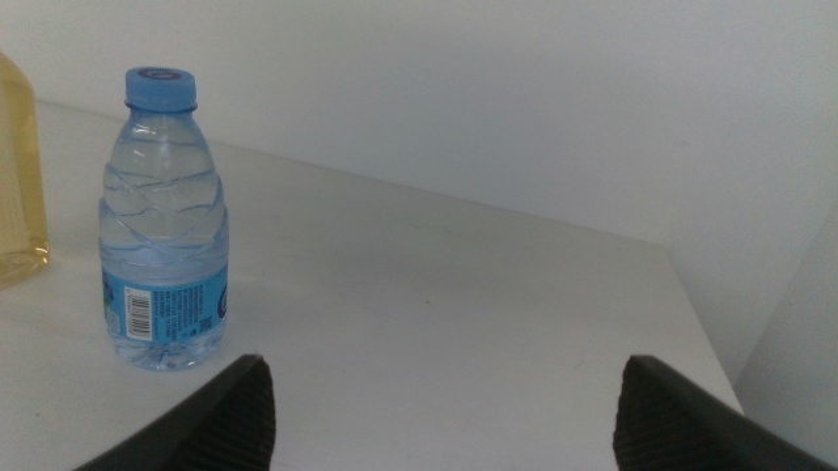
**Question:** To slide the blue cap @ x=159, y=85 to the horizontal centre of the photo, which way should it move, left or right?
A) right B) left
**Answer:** A

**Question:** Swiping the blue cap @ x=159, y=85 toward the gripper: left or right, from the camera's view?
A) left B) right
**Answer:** B

